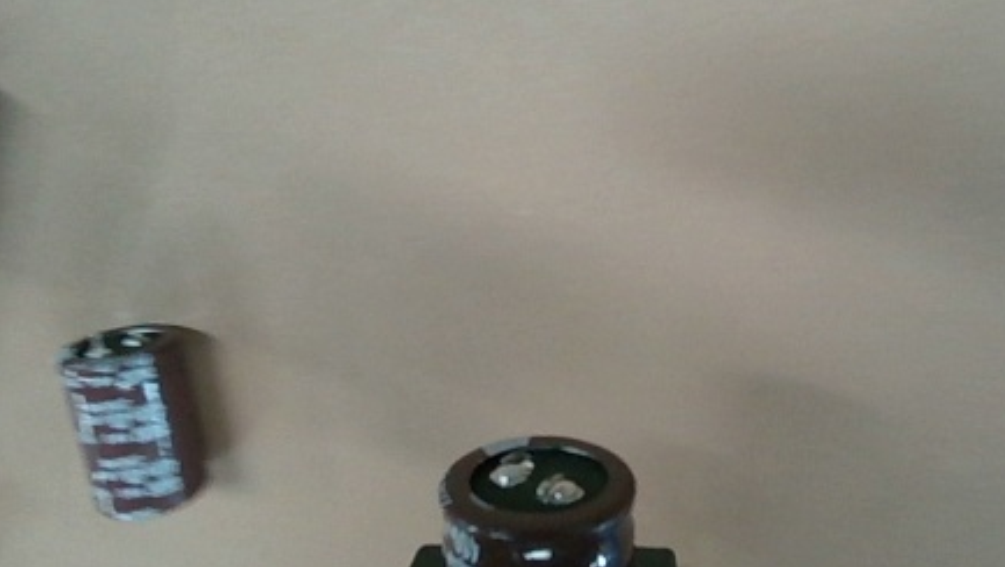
Seen from the camera, the loose capacitor lies at a depth of 23.3 centimeters.
End to end, the loose capacitor spans about 5.1 centimeters.
